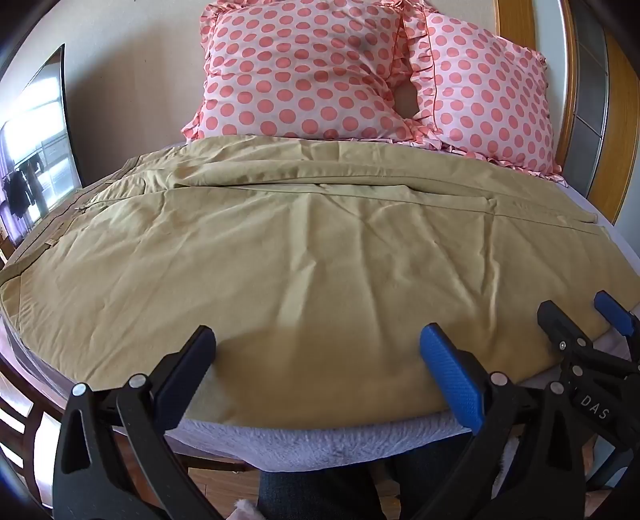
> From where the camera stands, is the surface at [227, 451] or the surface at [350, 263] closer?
the surface at [227, 451]
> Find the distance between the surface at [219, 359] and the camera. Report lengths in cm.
10.3 cm
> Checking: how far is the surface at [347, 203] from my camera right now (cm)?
21.5 cm
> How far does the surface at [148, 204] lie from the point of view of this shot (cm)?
20.8 cm
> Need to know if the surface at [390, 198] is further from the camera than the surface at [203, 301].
yes
